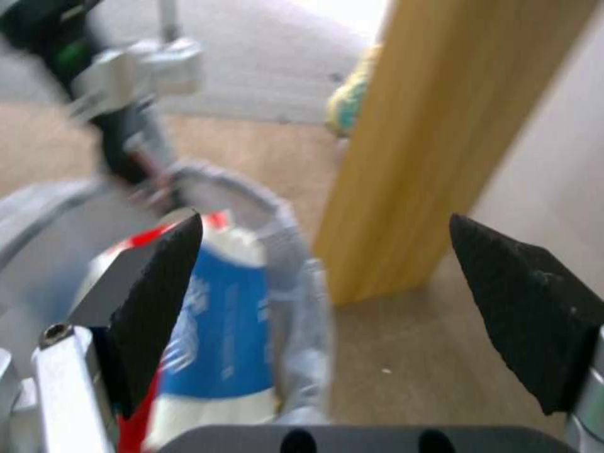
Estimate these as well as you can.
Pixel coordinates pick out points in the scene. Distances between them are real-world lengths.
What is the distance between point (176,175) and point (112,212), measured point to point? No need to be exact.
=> Roughly 6cm in a straight line.
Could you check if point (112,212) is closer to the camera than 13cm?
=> no
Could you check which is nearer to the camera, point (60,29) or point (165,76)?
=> It looks like point (60,29) is nearer.
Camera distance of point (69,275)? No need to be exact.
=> I'd estimate 25cm.
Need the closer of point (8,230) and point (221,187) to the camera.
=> Point (8,230) is in front.
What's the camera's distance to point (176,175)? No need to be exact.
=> Approximately 29cm.
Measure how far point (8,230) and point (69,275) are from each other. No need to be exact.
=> Looks like 5cm.
